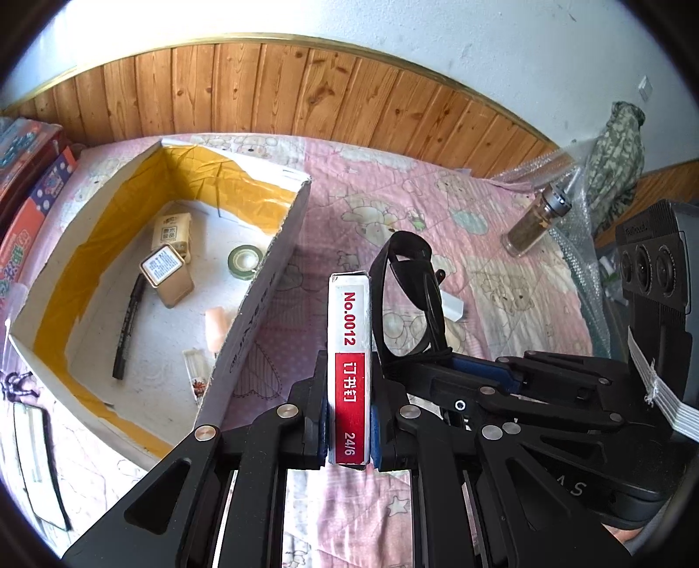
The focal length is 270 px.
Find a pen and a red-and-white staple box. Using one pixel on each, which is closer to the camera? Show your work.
Pen: pixel (128, 323), depth ≈ 23.6 cm
Red-and-white staple box: pixel (350, 350), depth ≈ 8.7 cm
Compare the depths: 8.7 < 23.6
Closer to the camera: red-and-white staple box
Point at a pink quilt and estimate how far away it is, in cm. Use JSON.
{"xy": [503, 271], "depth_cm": 47.5}
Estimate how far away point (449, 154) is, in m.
0.600
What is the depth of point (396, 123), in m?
0.519
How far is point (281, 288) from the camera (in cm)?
33.0
